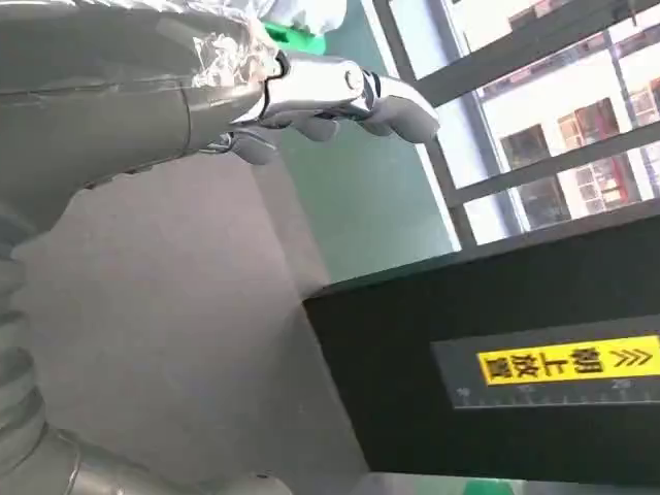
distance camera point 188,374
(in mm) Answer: 222 mm
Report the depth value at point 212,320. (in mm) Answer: 243 mm
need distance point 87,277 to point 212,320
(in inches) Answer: 2.8 in
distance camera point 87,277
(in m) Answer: 0.193 m
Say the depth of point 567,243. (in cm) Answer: 20.1 cm
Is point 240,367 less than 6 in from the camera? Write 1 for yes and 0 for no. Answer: 0
